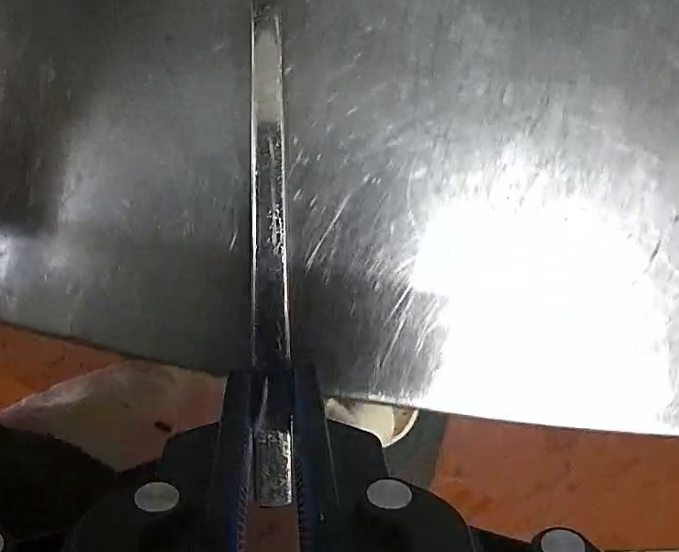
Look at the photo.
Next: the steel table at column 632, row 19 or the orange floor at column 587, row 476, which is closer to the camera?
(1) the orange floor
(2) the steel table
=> (2) the steel table
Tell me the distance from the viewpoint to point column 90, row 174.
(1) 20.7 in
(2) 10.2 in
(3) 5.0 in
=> (3) 5.0 in
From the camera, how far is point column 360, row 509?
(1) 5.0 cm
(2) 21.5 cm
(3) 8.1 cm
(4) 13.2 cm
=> (3) 8.1 cm
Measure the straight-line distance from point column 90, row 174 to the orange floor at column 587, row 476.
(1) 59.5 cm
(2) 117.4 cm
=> (2) 117.4 cm
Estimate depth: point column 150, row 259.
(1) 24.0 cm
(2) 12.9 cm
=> (2) 12.9 cm
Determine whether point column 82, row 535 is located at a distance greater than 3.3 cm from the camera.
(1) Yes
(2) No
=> (1) Yes
